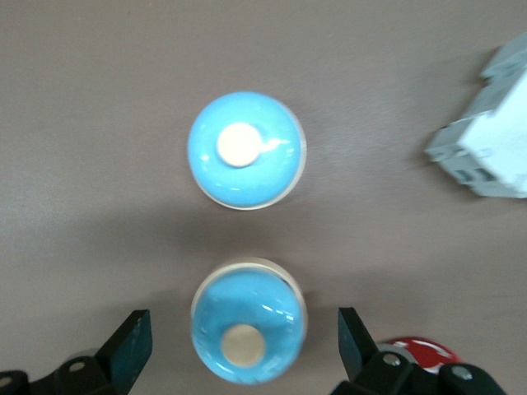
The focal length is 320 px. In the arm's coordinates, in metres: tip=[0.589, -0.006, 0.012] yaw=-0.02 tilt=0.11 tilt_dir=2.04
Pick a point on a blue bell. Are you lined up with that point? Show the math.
Blue bell: pixel (247, 322)
Going straight down, the gripper lands at: (244, 314)
Offset right in the image ~ 0.003 m
Offset up in the image ~ 0.001 m
Image right, in the arm's axes = (cos(yaw), sin(yaw)) = (cos(-0.02), sin(-0.02)) = (1.000, -0.020)
Image up, in the arm's axes = (-sin(yaw), cos(yaw)) = (0.020, 1.000)
Move = offset right * image right + offset up * image up = 0.003 * (1.000, -0.020) + 0.001 * (0.020, 1.000) = (0.003, 0.001) m
New position = tip + move = (0.589, -0.006) + (0.003, 0.001) = (0.592, -0.005) m
Length of the move = sqrt(0.003**2 + 0.001**2) = 0.003 m
Lined up (within 0.02 m)? 0.003 < 0.02, so yes
